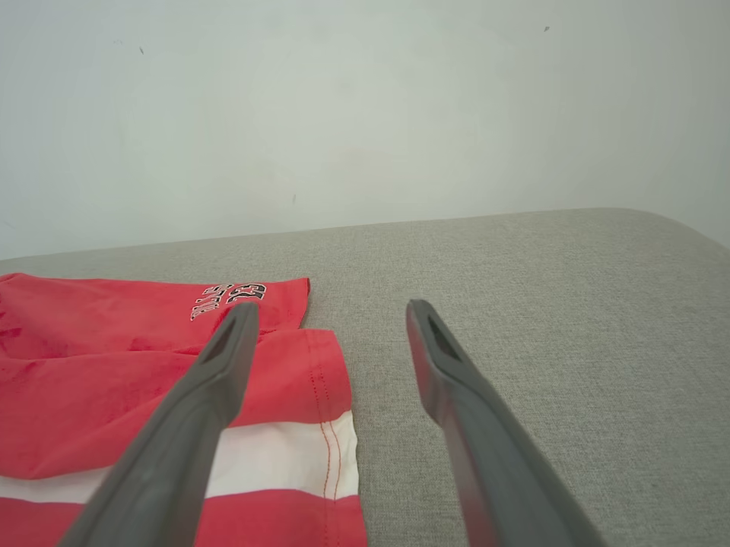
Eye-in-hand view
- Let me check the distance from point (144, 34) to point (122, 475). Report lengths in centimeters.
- Estimated: 67.5 centimeters.
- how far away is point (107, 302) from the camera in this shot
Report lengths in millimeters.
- Somewhere near 300 millimeters.
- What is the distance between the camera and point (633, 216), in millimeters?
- I'd estimate 459 millimeters.
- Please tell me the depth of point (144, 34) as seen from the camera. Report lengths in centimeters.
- I'd estimate 53.8 centimeters.
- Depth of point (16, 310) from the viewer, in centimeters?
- 27.0 centimeters.
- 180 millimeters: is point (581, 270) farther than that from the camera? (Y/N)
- Y
